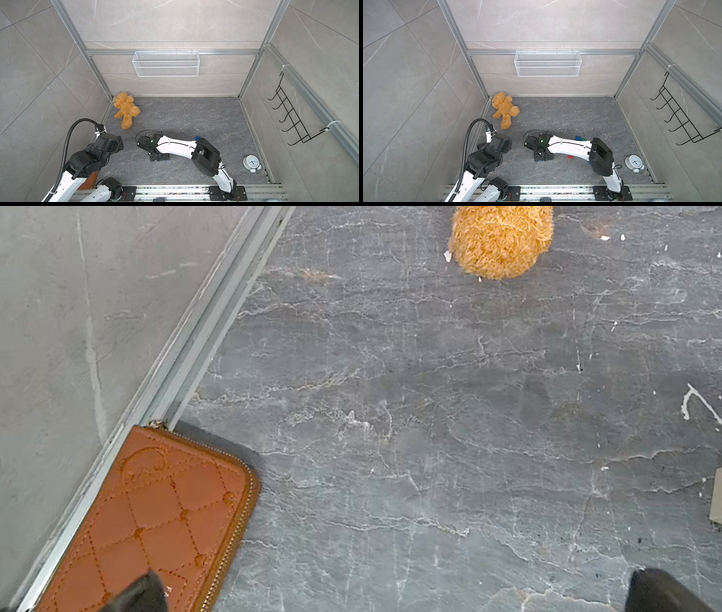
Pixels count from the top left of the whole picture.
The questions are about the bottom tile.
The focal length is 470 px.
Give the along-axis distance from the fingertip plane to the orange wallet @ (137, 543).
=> 0.147 m
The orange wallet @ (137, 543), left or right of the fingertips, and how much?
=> 0.165 m left
